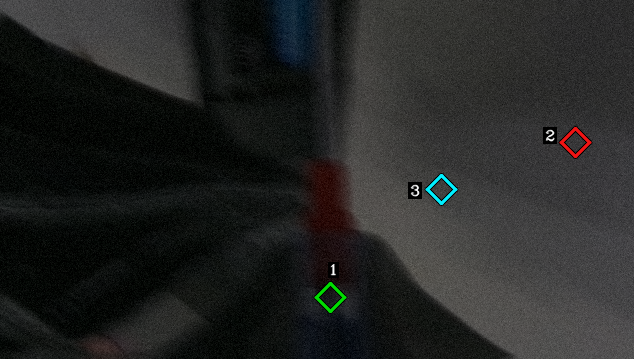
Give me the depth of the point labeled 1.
Close to 4.9 inches.
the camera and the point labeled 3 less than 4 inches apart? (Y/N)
N
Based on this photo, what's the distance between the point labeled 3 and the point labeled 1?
I'd say 2.2 inches.
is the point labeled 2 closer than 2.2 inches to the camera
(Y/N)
N
